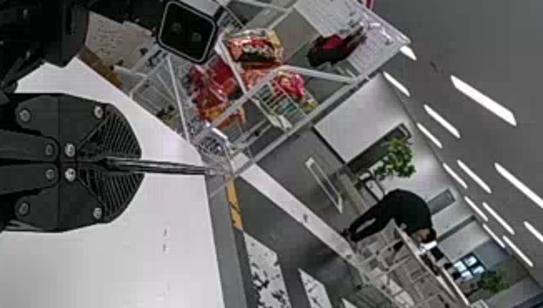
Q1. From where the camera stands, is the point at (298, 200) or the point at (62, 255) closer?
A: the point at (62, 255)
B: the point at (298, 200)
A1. A

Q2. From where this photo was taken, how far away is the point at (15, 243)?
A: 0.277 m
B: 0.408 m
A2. B

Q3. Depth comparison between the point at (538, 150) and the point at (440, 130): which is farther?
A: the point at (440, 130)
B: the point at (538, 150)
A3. A

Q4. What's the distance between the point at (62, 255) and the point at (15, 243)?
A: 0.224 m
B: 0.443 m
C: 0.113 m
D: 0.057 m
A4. D

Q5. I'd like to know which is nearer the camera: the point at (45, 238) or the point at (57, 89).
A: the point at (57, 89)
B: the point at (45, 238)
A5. B

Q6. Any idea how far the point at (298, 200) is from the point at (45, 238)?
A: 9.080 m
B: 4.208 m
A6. B

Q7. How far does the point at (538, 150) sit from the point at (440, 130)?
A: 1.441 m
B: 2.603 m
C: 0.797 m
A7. B

